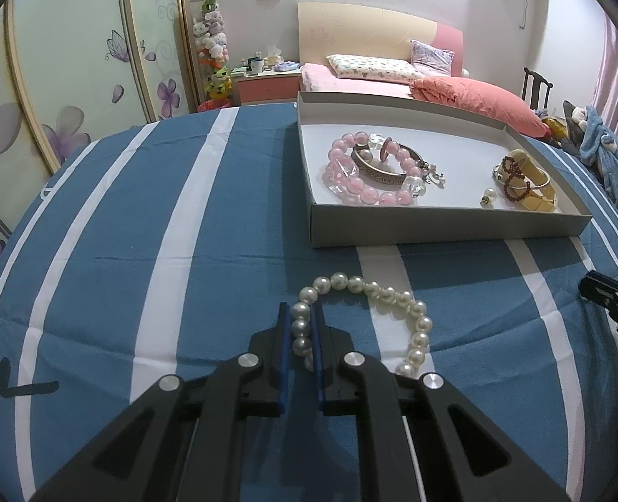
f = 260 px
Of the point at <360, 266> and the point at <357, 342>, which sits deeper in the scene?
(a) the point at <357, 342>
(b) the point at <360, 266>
b
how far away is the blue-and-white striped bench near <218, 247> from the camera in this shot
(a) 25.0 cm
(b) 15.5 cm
b
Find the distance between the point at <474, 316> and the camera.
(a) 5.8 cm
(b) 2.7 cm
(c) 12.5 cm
c
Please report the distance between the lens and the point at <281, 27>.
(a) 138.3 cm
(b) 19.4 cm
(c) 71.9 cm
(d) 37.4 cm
a
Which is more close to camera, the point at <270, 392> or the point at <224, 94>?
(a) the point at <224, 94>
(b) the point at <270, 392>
b
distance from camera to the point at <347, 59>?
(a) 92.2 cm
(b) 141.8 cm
b
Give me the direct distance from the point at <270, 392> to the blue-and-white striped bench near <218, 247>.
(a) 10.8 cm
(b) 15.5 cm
a
